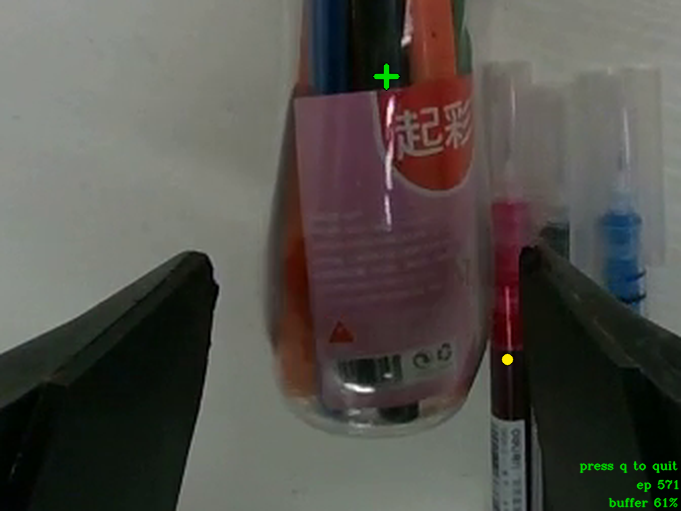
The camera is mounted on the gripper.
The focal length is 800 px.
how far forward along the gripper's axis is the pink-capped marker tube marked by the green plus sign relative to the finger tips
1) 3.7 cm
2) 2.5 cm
2
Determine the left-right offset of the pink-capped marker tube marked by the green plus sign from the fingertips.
right 0.4 cm
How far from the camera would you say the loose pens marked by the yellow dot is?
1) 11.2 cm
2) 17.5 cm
2
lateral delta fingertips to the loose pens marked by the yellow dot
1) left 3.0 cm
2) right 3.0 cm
2
